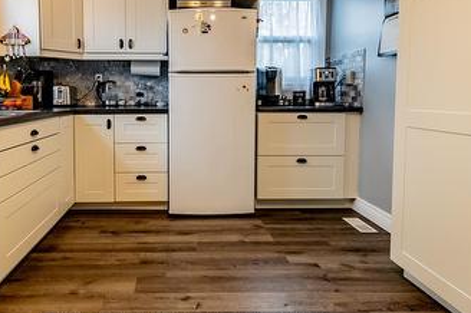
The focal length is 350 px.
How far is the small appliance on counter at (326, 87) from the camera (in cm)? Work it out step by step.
Edges: (325, 66), (325, 103)
True size ~ 35.3 cm
Apparent size = 103 - 66 = 37 px
Distance = focal length * true size / apparent size = 350 * 35.3 / 37 = 333.9 cm
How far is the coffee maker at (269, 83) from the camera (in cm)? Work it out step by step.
Edges: (269, 66), (269, 106)
True size ~ 38.5 cm
Apparent size = 106 - 66 = 40 px
Distance = focal length * true size / apparent size = 350 * 38.5 / 40 = 336.9 cm
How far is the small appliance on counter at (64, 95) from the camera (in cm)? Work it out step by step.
Edges: (52, 95), (77, 95)
True size ~ 22.8 cm
Apparent size = 77 - 52 = 25 px
Distance = focal length * true size / apparent size = 350 * 22.8 / 25 = 319.2 cm
